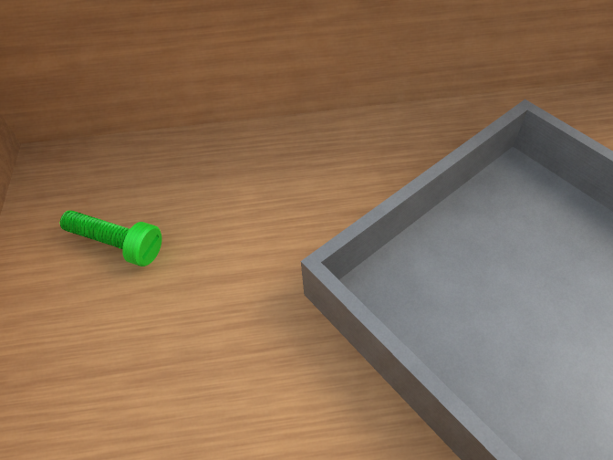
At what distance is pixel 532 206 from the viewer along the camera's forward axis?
287 mm

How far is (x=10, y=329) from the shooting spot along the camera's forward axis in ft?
0.855

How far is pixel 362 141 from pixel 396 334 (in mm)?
136

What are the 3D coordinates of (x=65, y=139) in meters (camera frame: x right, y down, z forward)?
(-0.159, -0.060, 0.340)

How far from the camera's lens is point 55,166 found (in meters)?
0.326

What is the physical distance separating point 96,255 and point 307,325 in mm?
126

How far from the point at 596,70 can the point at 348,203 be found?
8.07 inches

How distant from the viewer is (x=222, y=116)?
340 mm

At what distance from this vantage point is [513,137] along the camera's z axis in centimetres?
30.5

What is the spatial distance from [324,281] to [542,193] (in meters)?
0.151

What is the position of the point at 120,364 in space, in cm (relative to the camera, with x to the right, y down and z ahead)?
(-8.9, 6.5, 24.7)

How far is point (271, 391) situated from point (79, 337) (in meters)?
0.101

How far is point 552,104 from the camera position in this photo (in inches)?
13.41

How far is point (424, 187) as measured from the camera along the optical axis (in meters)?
0.263

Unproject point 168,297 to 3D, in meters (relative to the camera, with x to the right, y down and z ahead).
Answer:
(-0.072, 0.035, 0.267)

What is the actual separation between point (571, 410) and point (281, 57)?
0.799 feet

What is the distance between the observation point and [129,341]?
0.254 meters

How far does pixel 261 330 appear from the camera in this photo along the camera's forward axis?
9.98 inches
